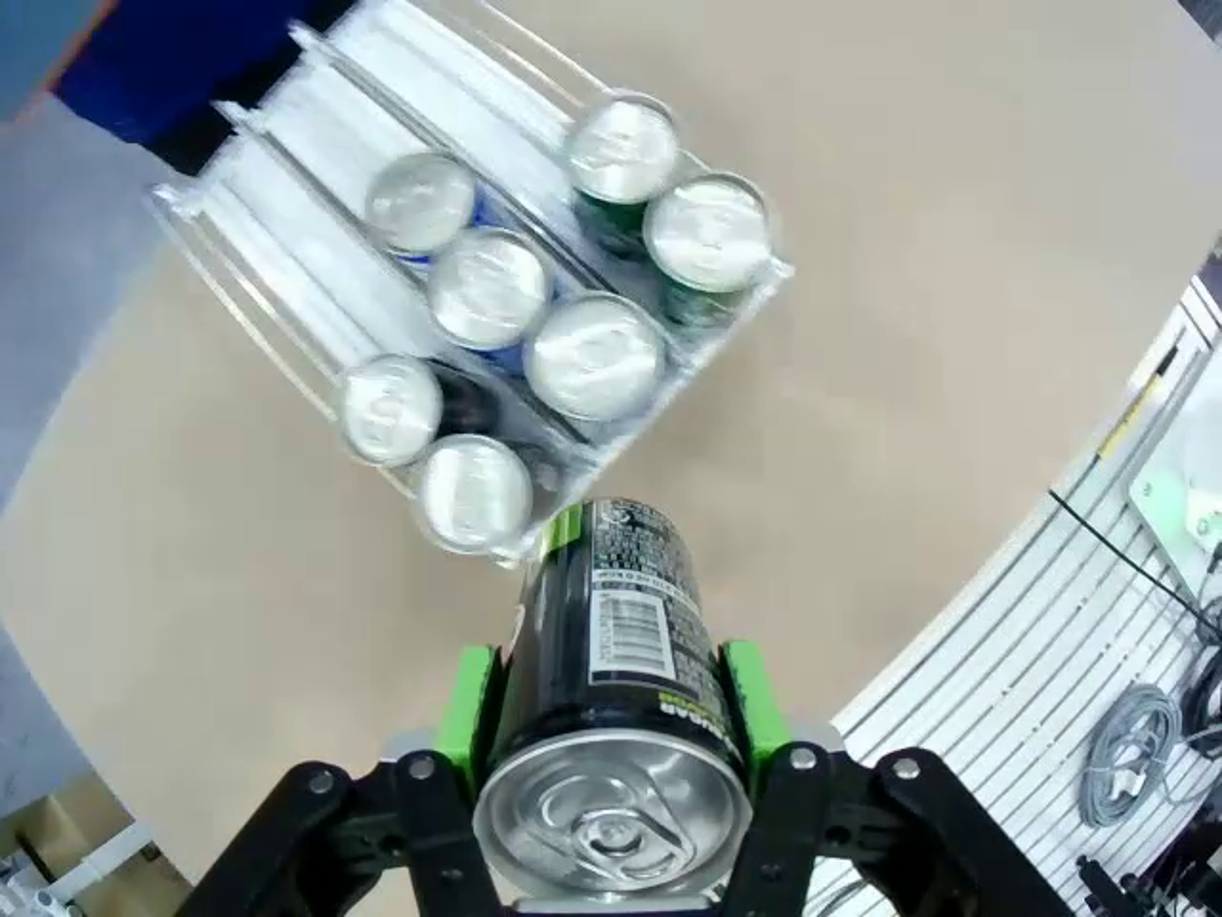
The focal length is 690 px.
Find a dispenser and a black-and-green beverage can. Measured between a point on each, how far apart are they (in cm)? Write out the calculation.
Dispenser: at (323, 115), depth: about 42.0 cm
Black-and-green beverage can: at (613, 738), depth: about 10.0 cm
Offset across the image: about 35.8 cm
Depth offset = 42.0 - 10.0 = 32.0 cm
Straight-line distance = sqrt(offset across the image^2 + depth offset^2) = sqrt(35.8^2 + 32.0^2) = 48.0 cm
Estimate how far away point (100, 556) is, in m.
0.449
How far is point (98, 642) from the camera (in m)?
0.452
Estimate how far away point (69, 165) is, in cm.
140.7
